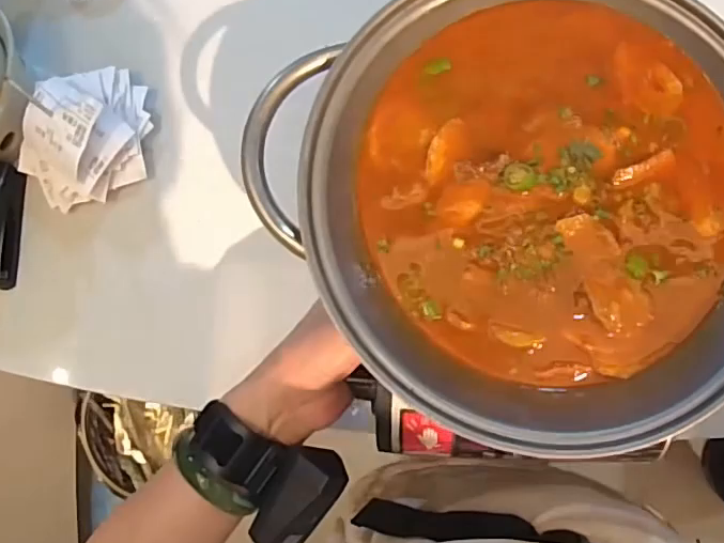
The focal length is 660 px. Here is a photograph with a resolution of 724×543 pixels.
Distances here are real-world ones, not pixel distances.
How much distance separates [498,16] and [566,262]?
0.460 feet

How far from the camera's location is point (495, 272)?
329 mm

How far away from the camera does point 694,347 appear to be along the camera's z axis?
1.020ft

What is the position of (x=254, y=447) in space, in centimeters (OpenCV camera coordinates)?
(-6.5, 10.1, 36.8)

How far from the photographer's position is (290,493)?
352 millimetres

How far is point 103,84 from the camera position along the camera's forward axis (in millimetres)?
489

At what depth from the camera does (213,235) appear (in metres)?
0.508

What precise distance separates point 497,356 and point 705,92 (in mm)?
189

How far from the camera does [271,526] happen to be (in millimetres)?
360

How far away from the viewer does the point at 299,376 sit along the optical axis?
14.54 inches

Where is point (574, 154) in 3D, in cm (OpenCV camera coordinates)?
(11.2, -6.1, 33.0)

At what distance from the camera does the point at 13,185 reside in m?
0.505

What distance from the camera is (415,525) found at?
1.480 feet

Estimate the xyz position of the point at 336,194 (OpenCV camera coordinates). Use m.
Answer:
(-0.013, -0.038, 0.325)
